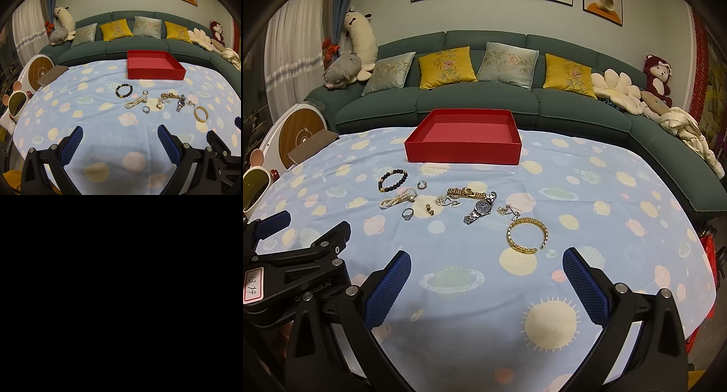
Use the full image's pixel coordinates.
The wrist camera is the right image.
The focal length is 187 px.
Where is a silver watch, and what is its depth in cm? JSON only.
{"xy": [480, 208], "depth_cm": 27.9}
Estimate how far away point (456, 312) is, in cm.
16.9
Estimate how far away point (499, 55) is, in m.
1.100
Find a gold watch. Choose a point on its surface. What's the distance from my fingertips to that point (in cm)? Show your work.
Where the fingertips would meet: at (486, 246), depth ≈ 12.9 cm
Gold watch: at (465, 192), depth ≈ 30.1 cm
Ahead = object depth - fingertip depth = 30.1 - 12.9 = 17.2 cm
Right of the fingertips ≈ -3.3 cm
Down from the fingertips ≈ -4.2 cm
Total distance = √(ahead² + right² + down²) = √(17.2² + (-3.3)² + (-4.2)²) = 18.0 cm
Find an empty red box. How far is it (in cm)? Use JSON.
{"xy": [464, 151], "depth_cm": 35.8}
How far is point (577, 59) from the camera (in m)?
1.171
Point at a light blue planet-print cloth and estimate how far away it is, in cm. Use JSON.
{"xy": [606, 211], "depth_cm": 28.4}
